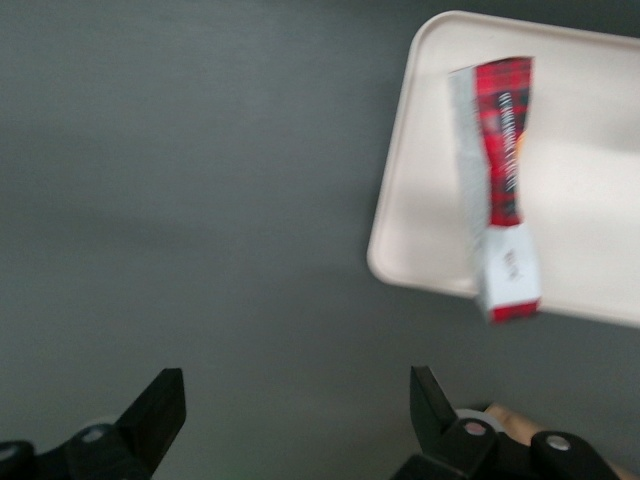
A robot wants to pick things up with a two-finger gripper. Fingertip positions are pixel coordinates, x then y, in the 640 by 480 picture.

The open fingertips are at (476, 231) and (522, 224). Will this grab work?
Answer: No

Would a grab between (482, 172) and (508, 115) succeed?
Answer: No

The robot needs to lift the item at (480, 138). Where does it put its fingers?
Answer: [[467, 156], [526, 150]]

